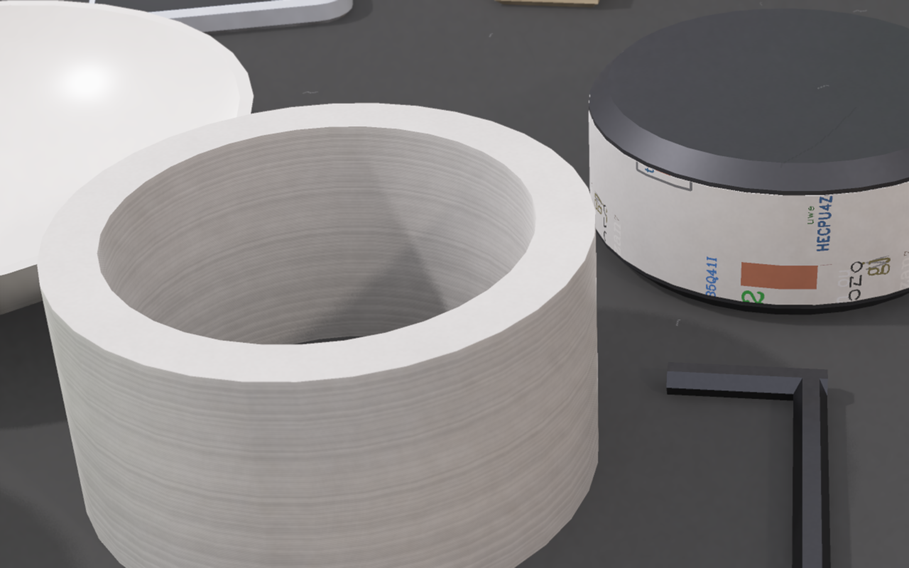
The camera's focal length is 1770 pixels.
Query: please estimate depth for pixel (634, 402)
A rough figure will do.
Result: Pixel (634, 402) sits about 0.34 metres away.
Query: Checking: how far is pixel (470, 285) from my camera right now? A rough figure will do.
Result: 0.35 metres from the camera.
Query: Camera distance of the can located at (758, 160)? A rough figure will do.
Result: That's 0.35 metres.
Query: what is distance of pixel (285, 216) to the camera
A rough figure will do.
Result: The camera is 0.35 metres from pixel (285, 216).
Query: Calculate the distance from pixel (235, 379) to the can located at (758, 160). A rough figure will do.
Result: 0.13 metres or so.
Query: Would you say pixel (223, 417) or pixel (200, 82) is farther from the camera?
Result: pixel (200, 82)
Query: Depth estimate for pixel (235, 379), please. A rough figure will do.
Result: Looks like 0.27 metres.
